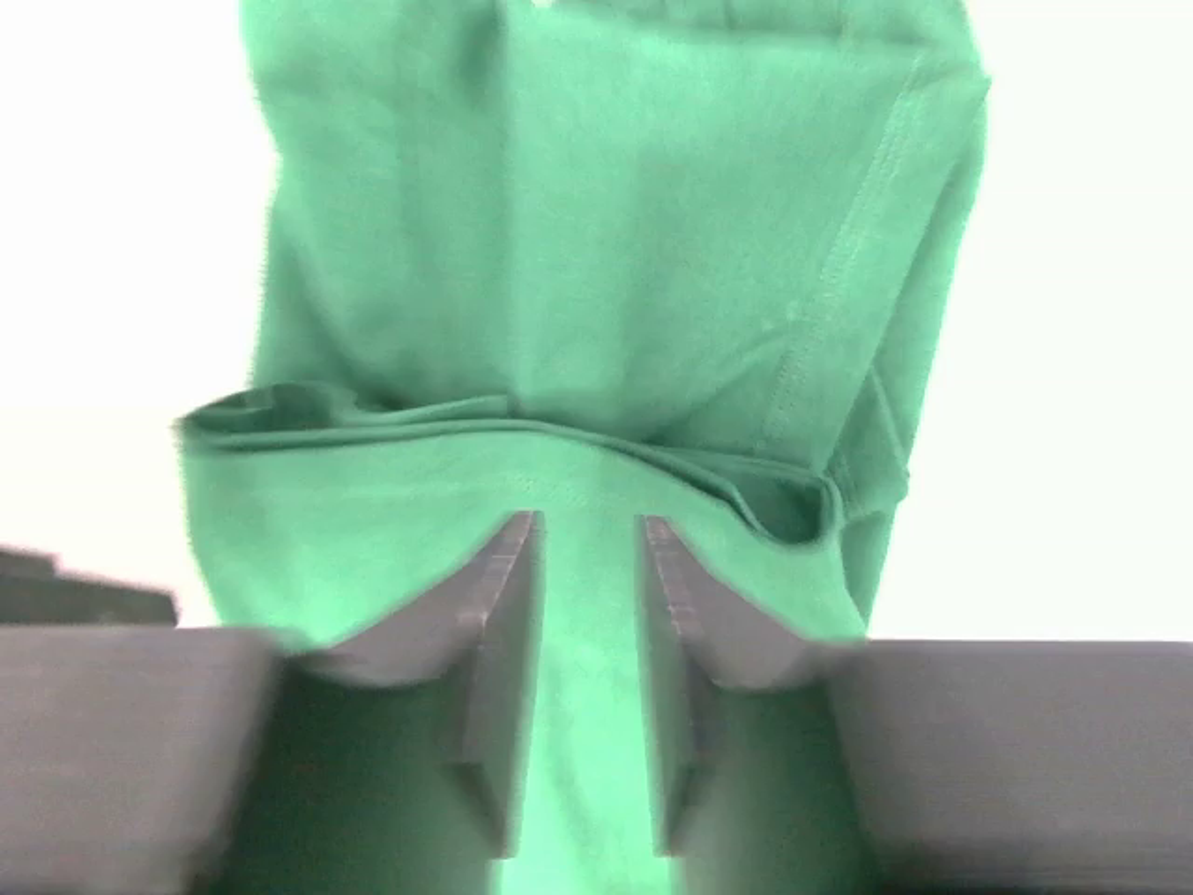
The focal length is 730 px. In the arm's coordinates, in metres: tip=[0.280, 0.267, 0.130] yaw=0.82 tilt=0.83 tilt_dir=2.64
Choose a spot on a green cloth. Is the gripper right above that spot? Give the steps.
Green cloth: pixel (610, 260)
Where the gripper would land: (658, 485)
Gap right in the image ≈ -0.016 m
Gap up in the image ≈ 0.070 m
Image right, in the arm's axes = (cos(yaw), sin(yaw)) = (cos(0.82), sin(0.82)) = (0.682, 0.731)
Image up, in the arm's axes = (-sin(yaw), cos(yaw)) = (-0.731, 0.682)
Move = gap right × image right + gap up × image up = -0.016 × (0.682, 0.731) + 0.070 × (-0.731, 0.682) = (-0.062, 0.036) m
Goal = tip + move = (0.280, 0.267) + (-0.062, 0.036) = (0.218, 0.303) m
Distance to move = √((-0.062)² + 0.036²) = 0.072 m
Lined up (within 0.02 m)? 0.072 ≥ 0.02, so no
